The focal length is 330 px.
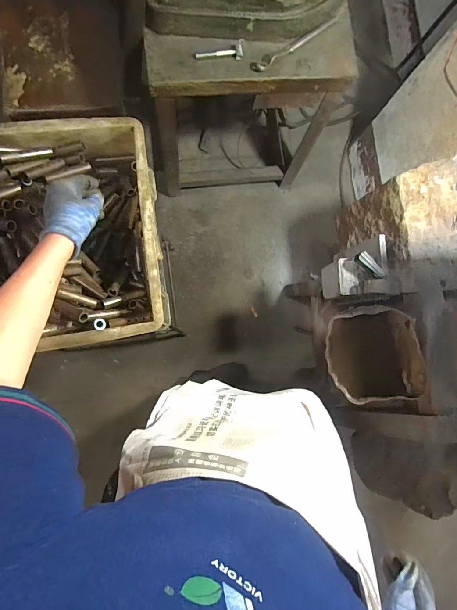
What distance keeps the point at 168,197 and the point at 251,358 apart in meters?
0.741

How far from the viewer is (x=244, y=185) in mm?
1376

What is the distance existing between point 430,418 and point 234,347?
81.8 cm

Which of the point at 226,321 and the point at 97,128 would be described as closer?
the point at 97,128

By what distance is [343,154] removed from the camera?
1.462m

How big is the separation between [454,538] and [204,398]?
1564mm

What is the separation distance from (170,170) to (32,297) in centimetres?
89.5

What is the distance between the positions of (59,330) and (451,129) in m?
1.062

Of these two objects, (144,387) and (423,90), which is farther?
(144,387)

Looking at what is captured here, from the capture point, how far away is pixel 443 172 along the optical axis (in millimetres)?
787

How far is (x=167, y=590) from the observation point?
163 millimetres

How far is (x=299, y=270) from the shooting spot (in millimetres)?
1369

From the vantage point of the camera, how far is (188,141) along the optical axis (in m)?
1.339

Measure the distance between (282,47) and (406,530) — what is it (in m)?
1.798

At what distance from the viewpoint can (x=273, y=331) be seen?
4.462ft

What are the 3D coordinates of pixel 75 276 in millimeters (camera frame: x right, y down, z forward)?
(-251, -47, 541)

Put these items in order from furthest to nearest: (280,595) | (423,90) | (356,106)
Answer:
(356,106), (423,90), (280,595)

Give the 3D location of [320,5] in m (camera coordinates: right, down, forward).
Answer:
(0.212, -0.689, 0.761)

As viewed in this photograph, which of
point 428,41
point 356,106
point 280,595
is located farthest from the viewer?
point 356,106

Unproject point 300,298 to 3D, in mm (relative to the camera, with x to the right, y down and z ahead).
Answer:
(294, -28, 1346)

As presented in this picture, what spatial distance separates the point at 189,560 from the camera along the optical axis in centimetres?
18.6

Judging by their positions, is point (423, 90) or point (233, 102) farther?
point (233, 102)

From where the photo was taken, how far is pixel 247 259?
1.368 m
